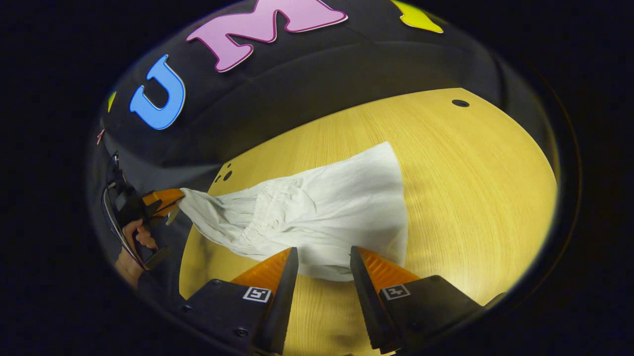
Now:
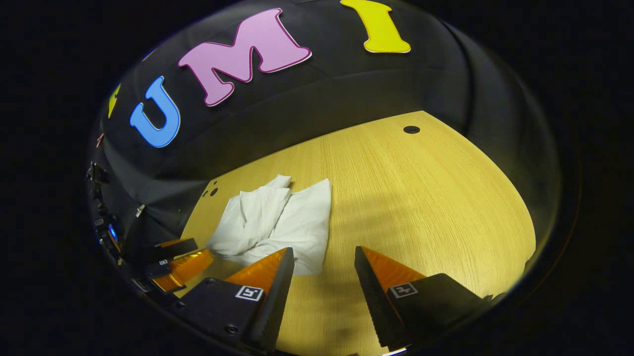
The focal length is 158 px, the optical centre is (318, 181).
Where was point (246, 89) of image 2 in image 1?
[269, 50]
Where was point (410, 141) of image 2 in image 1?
[463, 114]
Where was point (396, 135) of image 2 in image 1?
[447, 106]
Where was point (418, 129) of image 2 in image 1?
[467, 103]
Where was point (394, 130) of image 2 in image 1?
[442, 102]
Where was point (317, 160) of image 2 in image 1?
[362, 130]
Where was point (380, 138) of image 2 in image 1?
[431, 109]
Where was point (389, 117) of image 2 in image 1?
[429, 91]
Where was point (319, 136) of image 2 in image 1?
[356, 106]
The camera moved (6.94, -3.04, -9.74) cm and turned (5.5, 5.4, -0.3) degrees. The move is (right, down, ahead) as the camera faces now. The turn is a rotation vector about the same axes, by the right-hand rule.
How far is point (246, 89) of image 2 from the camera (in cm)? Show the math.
In image 1: (269, 50)
Lens distortion: too large to triangulate
Depth by eye: about 37.1 cm
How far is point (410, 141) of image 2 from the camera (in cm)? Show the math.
In image 1: (463, 114)
Lens distortion: too large to triangulate
Depth by eye: about 35.9 cm
